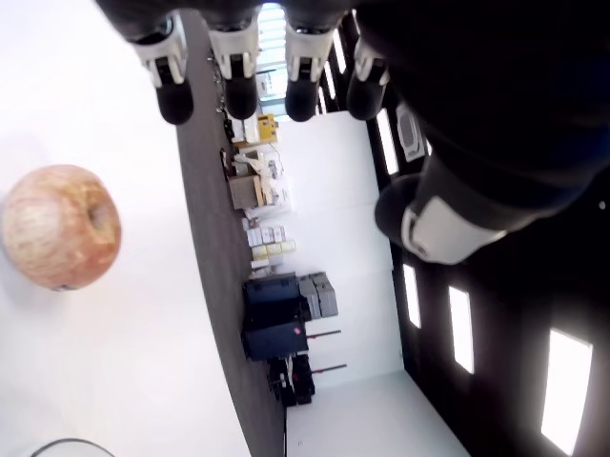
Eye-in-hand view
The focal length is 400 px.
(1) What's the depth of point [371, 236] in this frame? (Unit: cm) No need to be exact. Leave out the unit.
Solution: 545
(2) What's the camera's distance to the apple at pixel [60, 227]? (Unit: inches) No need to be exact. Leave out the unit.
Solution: 7
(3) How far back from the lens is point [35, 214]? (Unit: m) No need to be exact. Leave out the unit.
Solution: 0.17
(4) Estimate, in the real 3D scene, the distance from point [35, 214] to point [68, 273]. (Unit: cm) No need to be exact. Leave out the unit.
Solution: 4
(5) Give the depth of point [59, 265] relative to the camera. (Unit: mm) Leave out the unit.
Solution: 178
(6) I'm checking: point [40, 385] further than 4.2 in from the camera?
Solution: Yep.
